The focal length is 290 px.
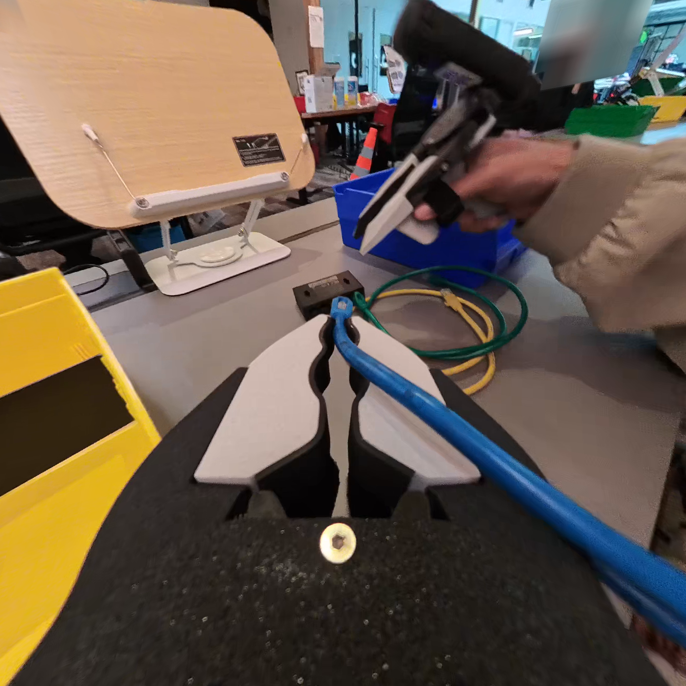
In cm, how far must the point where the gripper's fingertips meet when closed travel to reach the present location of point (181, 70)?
45.0

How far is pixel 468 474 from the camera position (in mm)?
64

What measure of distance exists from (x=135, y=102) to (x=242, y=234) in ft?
0.764

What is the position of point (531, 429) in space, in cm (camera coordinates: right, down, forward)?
(15.6, 7.2, 23.9)

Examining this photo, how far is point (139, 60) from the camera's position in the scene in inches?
13.43

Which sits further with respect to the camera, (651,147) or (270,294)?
(270,294)

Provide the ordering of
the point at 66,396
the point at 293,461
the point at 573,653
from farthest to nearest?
the point at 66,396 > the point at 293,461 > the point at 573,653

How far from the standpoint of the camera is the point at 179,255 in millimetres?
533

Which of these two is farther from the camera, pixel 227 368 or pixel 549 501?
pixel 227 368

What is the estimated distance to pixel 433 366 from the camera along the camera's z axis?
0.977 ft

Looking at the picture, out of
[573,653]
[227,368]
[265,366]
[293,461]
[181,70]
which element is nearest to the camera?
[573,653]

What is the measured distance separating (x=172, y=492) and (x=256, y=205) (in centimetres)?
50.1

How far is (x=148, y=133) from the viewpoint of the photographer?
1.145 feet

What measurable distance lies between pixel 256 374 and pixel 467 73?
290 mm

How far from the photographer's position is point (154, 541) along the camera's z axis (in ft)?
0.172

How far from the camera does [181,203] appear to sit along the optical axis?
1.161 ft

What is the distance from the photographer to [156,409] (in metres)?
0.272

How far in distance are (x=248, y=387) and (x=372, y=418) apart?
0.038 meters

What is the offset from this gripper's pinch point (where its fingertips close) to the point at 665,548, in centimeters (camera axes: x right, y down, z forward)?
(20.7, 14.1, 4.0)

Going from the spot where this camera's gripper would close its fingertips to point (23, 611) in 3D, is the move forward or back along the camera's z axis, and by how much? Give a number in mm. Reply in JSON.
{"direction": "forward", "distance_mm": 21}

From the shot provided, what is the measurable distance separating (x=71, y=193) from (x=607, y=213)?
20.63 inches

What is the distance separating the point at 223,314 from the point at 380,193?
0.249m

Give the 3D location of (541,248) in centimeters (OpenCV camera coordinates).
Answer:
(19.4, -9.2, 28.0)

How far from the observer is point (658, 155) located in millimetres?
217

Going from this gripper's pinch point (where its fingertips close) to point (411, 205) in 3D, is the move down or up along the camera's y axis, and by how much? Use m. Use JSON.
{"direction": "up", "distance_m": 0.113}

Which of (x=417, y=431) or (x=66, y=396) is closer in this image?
(x=417, y=431)

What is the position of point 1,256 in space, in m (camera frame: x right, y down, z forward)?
(-0.421, -0.107, 0.355)
